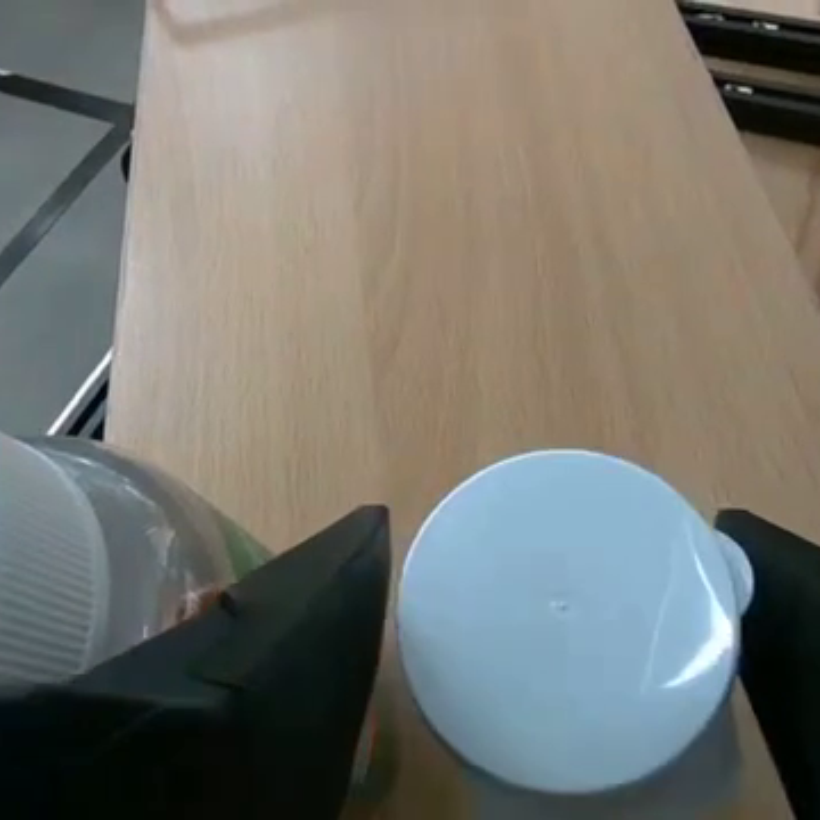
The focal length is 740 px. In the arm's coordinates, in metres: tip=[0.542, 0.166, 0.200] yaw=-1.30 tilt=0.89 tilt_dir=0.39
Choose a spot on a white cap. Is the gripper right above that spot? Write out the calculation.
White cap: at (572, 588)
Spot straight below the gripper: (567, 544)
Offset right in the image ≈ 0.003 m
Offset up in the image ≈ -0.016 m
Image right, in the arm's axes = (cos(yaw), sin(yaw)) = (cos(-1.30), sin(-1.30)) = (0.267, -0.964)
Image up, in the arm's axes = (-sin(yaw), cos(yaw)) = (0.964, 0.267)
Move = offset right * image right + offset up * image up = 0.003 * (0.267, -0.964) + (-0.016) * (0.964, 0.267) = (-0.015, -0.007) m
Goal = tip + move = (0.542, 0.166) + (-0.015, -0.007) = (0.527, 0.159) m
Distance to move = sqrt((-0.015)^2 + (-0.007)^2) = 0.017 m
Lined up (within 0.02 m)? 0.017 < 0.02, so yes
